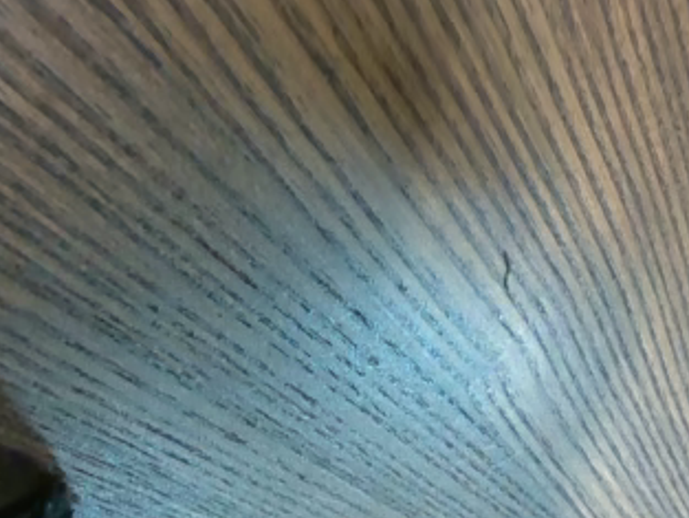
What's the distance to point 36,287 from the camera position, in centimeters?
8.3
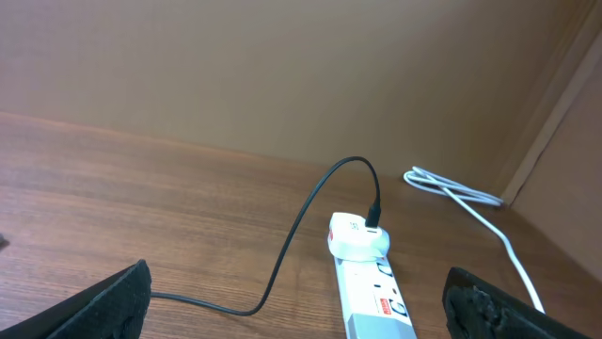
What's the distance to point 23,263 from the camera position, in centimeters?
29.1
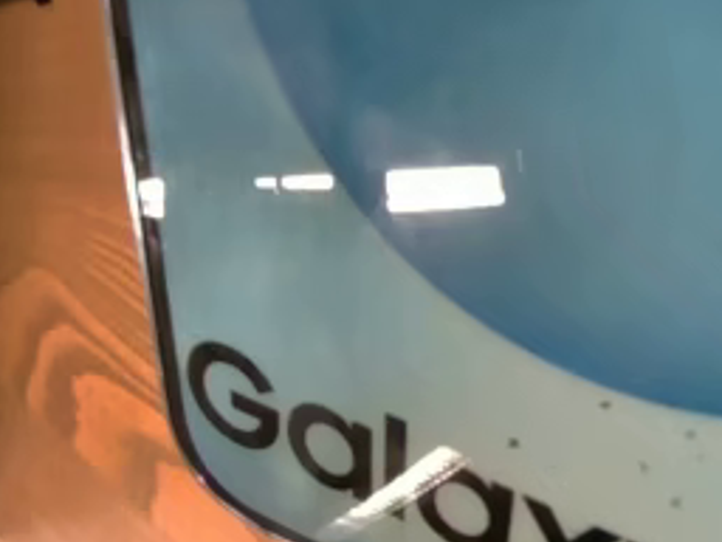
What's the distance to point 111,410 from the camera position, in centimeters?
52.0
